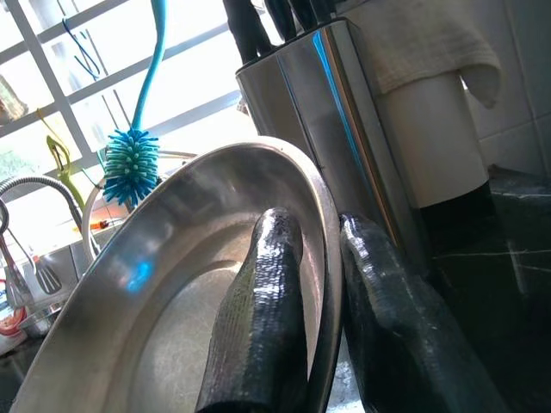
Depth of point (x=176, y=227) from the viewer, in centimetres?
Around 20.9 centimetres.
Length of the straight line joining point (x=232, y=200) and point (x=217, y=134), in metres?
Roughly 0.432 metres.
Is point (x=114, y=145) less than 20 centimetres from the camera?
Nope
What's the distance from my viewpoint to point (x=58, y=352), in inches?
The camera is 7.6 inches from point (x=58, y=352).
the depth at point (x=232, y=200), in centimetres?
Looks like 18.5 centimetres.
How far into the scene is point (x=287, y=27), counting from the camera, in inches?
Looks like 13.3 inches.
